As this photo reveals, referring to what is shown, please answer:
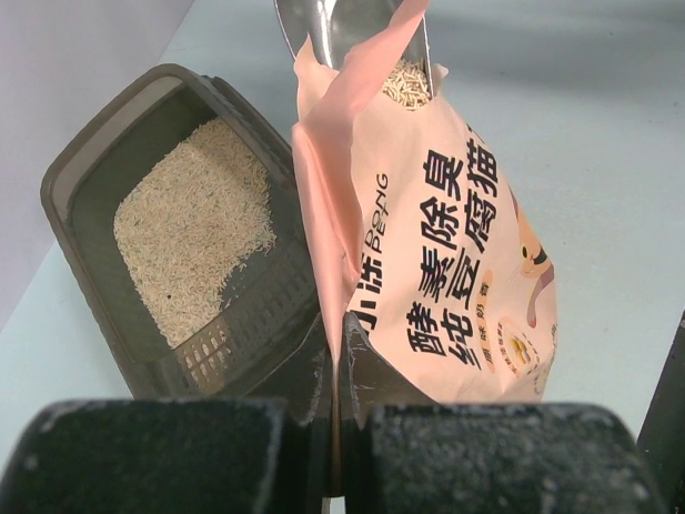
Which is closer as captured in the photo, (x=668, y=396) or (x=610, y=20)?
(x=668, y=396)

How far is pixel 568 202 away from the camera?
0.384 meters

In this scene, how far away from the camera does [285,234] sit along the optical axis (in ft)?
1.552

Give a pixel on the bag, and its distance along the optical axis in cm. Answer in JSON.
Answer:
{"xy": [451, 278], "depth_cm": 20.6}

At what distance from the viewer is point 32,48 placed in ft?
1.675

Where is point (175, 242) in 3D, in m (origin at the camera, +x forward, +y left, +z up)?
(0.518, 0.199, 0.017)

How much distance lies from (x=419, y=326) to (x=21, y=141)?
580 mm

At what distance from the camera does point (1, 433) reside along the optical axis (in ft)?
1.752

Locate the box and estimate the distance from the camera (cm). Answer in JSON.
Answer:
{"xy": [94, 155], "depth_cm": 50.2}

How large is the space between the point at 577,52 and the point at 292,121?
0.310 metres

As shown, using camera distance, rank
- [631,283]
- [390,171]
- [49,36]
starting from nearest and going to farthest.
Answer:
1. [390,171]
2. [631,283]
3. [49,36]

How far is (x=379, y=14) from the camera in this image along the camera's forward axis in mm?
220

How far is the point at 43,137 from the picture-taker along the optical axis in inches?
21.74

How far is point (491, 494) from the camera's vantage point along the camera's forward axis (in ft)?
0.098

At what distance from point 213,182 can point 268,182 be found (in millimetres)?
74

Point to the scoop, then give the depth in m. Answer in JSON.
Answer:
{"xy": [340, 21], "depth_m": 0.220}

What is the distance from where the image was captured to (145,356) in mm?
420

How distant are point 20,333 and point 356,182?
0.619m

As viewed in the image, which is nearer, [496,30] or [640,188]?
[640,188]

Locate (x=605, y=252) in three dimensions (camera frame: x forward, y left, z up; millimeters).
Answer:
(362, -221, 4)
